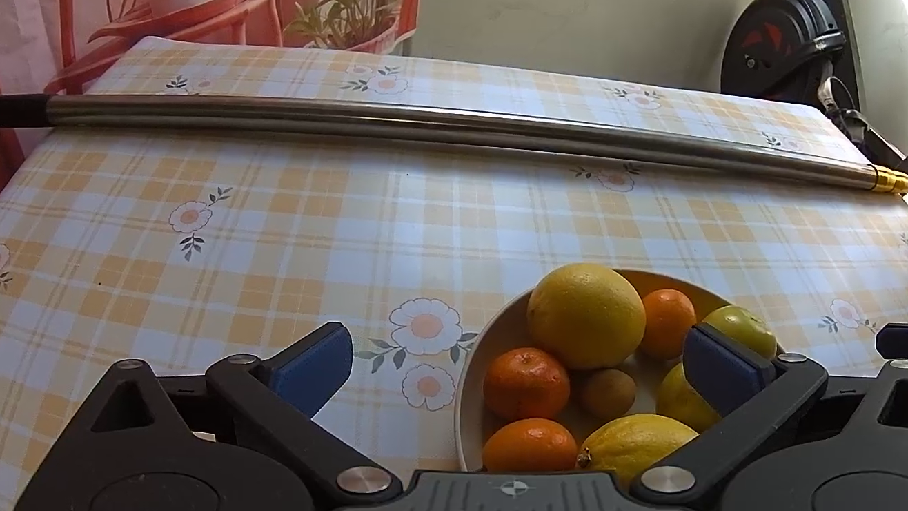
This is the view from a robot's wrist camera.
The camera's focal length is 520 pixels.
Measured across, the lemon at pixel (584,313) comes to 6 centimeters.
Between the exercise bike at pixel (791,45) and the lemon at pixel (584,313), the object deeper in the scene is the exercise bike.
